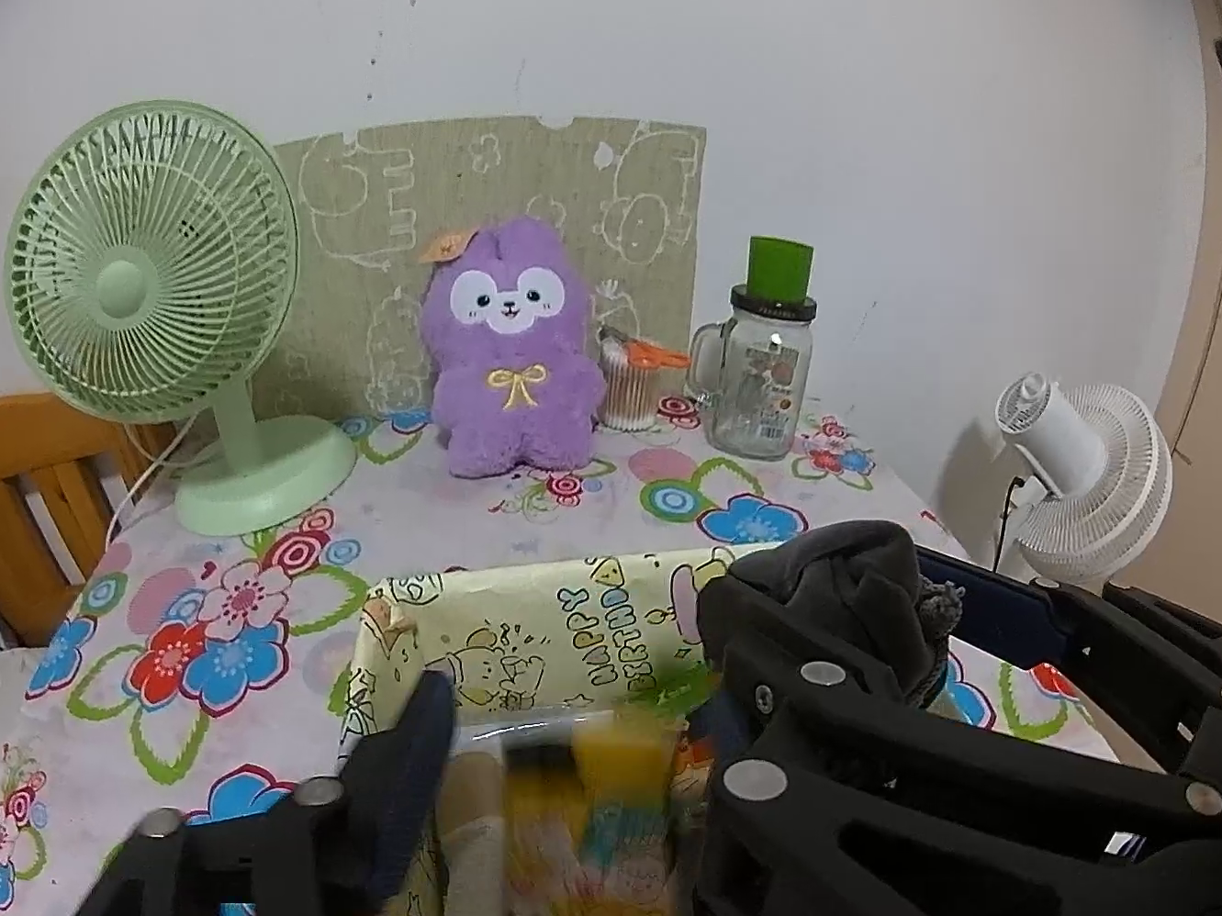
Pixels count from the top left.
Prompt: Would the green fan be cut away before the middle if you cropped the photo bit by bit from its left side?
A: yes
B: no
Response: A

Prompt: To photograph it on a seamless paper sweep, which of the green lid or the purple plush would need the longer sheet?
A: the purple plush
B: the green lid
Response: A

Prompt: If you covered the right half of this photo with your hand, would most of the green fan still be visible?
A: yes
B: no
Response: A

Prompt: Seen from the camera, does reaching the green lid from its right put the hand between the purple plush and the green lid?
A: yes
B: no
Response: B

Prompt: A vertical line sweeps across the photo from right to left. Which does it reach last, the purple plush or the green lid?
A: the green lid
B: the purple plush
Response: B

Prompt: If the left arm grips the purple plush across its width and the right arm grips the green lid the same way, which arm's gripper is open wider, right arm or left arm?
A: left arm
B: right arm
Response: A

